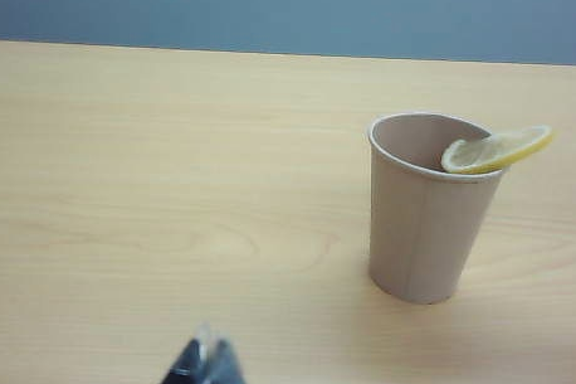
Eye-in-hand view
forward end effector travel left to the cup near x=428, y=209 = 17.7 cm
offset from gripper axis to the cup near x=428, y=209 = 9.4 cm to the right; 9.8 cm down
